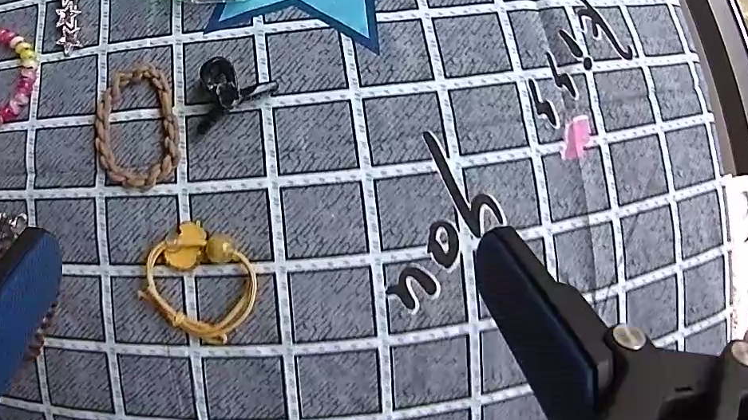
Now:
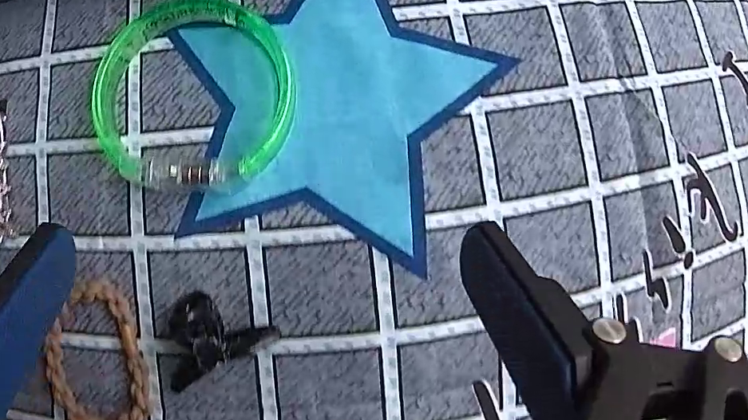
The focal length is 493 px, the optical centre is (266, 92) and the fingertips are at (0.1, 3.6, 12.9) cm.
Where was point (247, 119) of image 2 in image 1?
out of view
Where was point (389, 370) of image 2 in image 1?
[358, 118]
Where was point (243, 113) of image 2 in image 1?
out of view
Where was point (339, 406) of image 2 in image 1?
[323, 147]
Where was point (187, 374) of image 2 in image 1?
[211, 117]
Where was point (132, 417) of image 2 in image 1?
[163, 165]
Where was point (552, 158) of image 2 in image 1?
out of view
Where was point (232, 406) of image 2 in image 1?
[242, 151]
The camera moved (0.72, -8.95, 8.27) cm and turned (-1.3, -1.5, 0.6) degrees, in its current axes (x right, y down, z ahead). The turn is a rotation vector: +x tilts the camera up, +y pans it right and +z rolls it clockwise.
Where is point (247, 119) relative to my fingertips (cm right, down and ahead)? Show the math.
Match in image 1: out of view, so can't triangulate
Depth ≈ 18.0 cm
Right of the camera = (x − centre x) × depth ÷ focal length = (247 − 266) × 18.0 ÷ 493 = -0.7 cm
Down from the camera = (y − centre y) × depth ÷ focal length = (119 − 92) × 18.0 ÷ 493 = 1.0 cm
From the fingertips = (right, down, depth) − fingertips = (-0.7, 1.0, 18.0) − (0.1, 3.6, 12.9) = (-0.8, -2.6, 5.1) cm
Between the fingers? no
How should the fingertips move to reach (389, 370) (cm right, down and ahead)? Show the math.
Match in image 1: (358, 118)
Lens distortion: too large to triangulate
Depth ≈ 14.6 cm
Right of the camera ≈ 4.2 cm
Down from the camera ≈ 9.5 cm
From the fingertips = (right, down, depth) − fingertips = (4.2, 9.5, 14.6) − (0.1, 3.6, 12.9) = (4.1, 5.9, 1.7) cm
Between the fingers? no
